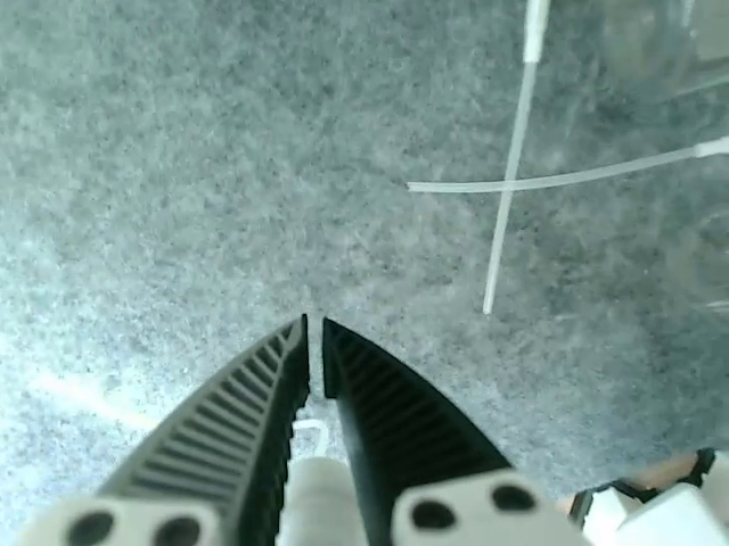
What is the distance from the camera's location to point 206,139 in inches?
6.44

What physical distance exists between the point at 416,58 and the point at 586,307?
0.109 meters

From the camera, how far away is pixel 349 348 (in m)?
0.125

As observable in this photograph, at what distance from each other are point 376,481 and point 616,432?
0.596 ft

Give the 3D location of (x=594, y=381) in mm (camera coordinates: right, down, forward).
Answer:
(96, 45, 210)

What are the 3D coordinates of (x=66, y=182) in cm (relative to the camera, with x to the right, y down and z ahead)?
(-9.4, -2.8, 17.0)

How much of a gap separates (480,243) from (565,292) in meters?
0.039

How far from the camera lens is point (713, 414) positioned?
22.8 centimetres

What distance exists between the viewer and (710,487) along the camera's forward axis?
0.711 feet

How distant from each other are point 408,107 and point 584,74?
5.2cm

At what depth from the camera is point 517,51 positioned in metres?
0.152

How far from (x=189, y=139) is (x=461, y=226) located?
9.2cm

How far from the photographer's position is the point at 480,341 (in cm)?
19.5

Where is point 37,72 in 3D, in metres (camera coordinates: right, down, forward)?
(-0.094, -0.059, 0.154)

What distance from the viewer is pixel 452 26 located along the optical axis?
14.9 centimetres

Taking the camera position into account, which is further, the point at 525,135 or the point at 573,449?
the point at 573,449

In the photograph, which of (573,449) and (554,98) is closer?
(554,98)

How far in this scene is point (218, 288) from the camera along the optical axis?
18.8 centimetres

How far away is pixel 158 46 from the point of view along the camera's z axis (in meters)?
0.151

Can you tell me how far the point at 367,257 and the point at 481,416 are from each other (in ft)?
0.292
